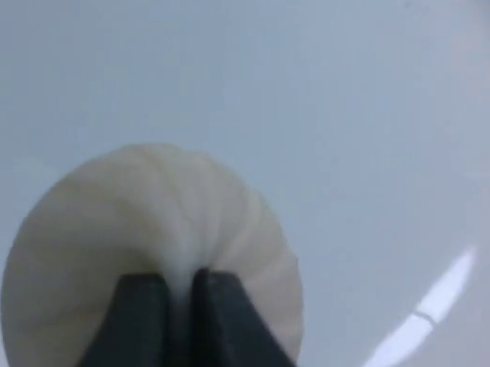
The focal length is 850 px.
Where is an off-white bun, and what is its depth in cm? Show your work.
Pixel: (153, 210)
Endpoints: (1, 299), (284, 236)
Span in pixels = √((284 - 1)² + (299 - 236)²) = 290 px
Physical span ≈ 4.2 cm
Depth = focal length · physical span / span in pixels = 850 · 4.2 / 290 = 12.3 cm
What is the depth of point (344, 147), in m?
0.290
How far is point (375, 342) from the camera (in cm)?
28.5
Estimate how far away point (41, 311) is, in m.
0.119
